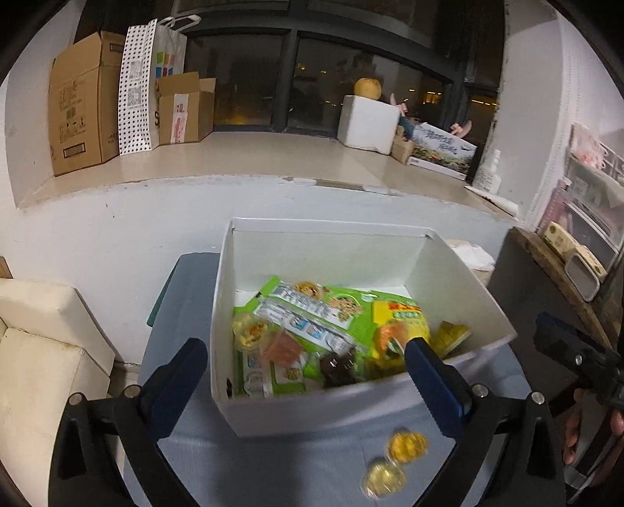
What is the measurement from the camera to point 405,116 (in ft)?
2.441

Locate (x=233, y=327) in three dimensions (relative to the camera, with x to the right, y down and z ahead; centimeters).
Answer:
(-7.9, 6.1, 24.3)

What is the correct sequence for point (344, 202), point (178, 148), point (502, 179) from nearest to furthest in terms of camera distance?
point (344, 202), point (178, 148), point (502, 179)

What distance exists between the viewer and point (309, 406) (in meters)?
0.136

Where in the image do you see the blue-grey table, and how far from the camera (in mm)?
[272, 468], 166 mm

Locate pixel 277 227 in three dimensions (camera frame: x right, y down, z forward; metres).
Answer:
(-0.036, -0.051, 0.282)

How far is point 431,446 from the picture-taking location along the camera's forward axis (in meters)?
0.190

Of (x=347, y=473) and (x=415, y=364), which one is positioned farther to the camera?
(x=347, y=473)

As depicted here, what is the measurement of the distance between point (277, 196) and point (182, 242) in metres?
0.198

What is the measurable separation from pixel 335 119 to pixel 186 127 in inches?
21.75

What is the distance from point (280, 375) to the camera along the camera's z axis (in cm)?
23.2

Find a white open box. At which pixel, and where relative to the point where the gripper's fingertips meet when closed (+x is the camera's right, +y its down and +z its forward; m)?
(460, 281), offset (0.199, -0.020, 0.136)

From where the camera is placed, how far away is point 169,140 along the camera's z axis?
0.528m

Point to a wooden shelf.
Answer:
(546, 257)

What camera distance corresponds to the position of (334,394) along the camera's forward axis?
12.6 centimetres

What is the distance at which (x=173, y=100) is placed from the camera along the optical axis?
456 mm

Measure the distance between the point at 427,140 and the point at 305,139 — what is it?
40.5 centimetres

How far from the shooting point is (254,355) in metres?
0.244

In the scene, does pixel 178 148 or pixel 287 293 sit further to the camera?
pixel 178 148

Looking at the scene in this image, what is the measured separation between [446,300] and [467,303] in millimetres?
39

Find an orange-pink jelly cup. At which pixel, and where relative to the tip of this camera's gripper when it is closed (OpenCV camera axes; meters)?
(283, 348), offset (-0.026, 0.049, 0.116)

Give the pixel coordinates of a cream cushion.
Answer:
[39, 351]
